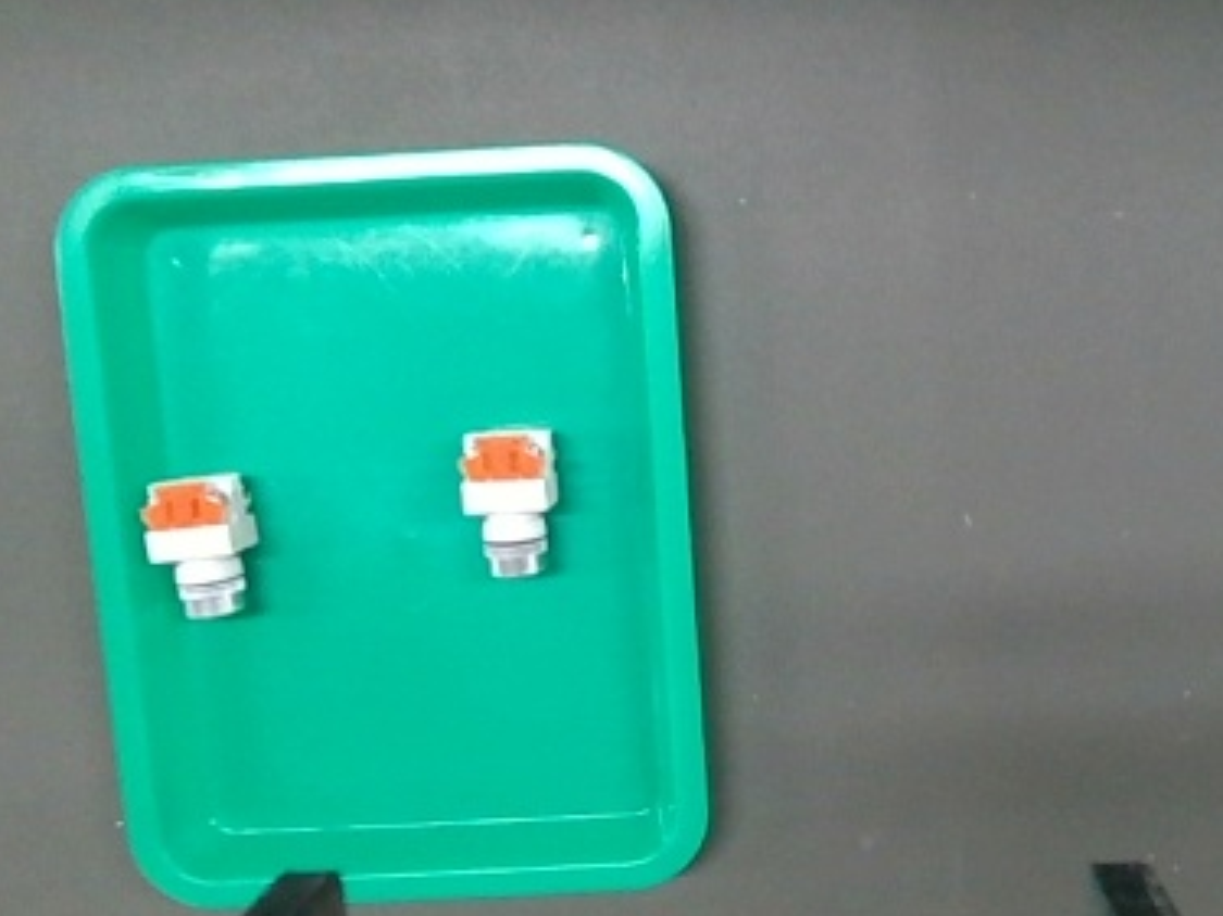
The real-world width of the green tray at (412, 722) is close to 26.3 cm.
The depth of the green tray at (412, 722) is 59.1 cm.
